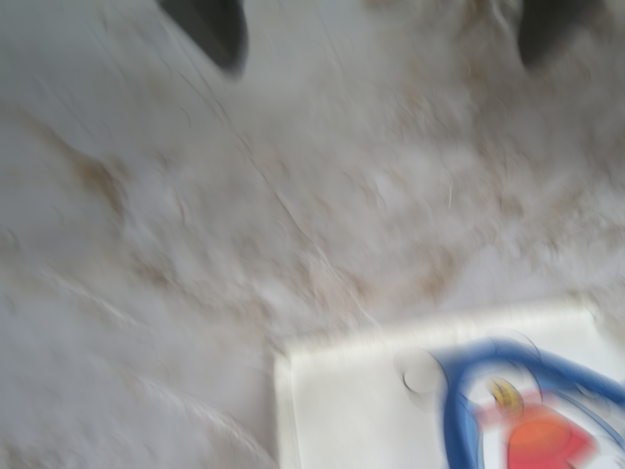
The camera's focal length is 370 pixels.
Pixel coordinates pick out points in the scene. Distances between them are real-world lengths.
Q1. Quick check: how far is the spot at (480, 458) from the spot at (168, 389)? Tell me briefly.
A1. It comes to 214 mm.

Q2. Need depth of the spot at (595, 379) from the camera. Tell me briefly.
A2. Around 210 mm.

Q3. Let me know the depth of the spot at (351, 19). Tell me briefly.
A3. It's about 216 mm away.

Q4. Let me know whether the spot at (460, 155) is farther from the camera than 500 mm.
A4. No.

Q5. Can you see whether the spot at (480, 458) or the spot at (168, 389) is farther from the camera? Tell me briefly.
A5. The spot at (168, 389) is further away.

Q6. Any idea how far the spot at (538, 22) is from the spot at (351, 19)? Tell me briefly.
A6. Best guess: 156 mm.

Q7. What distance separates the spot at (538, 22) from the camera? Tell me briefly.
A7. Around 78 mm.

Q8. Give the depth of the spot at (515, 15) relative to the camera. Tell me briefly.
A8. Roughly 225 mm from the viewpoint.

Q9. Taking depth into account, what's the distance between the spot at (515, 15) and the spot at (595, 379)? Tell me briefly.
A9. Close to 231 mm.

